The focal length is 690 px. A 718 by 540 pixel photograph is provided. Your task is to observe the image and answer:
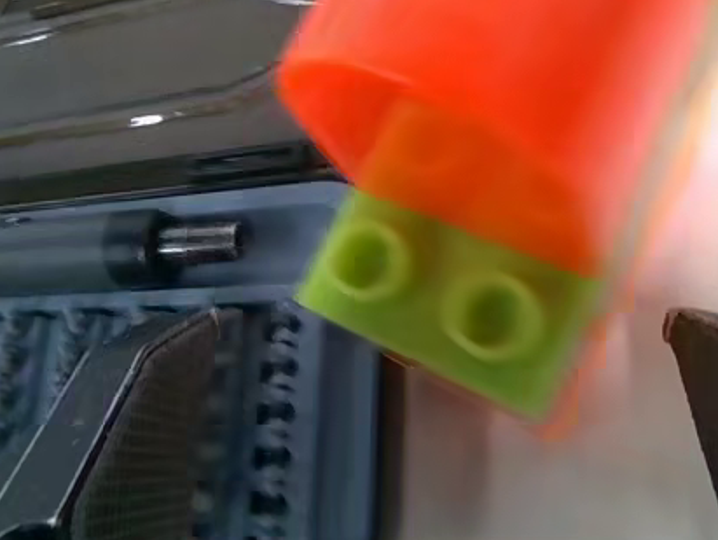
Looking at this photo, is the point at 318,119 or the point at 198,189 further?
the point at 198,189

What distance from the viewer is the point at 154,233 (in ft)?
0.474

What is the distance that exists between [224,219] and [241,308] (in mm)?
20

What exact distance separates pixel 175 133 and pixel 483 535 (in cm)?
11.8

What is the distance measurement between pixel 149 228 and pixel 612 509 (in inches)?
4.09

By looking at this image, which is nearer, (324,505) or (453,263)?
(453,263)

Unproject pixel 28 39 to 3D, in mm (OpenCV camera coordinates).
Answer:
(-97, -68, 201)

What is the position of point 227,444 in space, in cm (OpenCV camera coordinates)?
(-2.5, 3.3, 12.9)

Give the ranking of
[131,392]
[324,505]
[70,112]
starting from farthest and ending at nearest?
[70,112] > [324,505] > [131,392]

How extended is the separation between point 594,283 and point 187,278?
0.087m

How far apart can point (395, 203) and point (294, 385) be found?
51 millimetres

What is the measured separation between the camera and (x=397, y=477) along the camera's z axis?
0.432ft

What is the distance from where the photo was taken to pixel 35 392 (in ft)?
0.487

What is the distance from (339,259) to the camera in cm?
9.1

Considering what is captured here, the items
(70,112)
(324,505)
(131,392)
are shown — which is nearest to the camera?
(131,392)

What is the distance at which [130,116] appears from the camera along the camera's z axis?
0.180 meters

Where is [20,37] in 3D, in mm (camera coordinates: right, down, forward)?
(-100, -69, 202)

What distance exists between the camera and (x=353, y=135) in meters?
0.090

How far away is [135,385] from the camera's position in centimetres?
7.0

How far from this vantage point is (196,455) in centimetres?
8.8

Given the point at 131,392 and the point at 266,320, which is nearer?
the point at 131,392

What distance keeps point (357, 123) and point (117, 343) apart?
0.040 meters

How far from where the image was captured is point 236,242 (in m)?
0.140
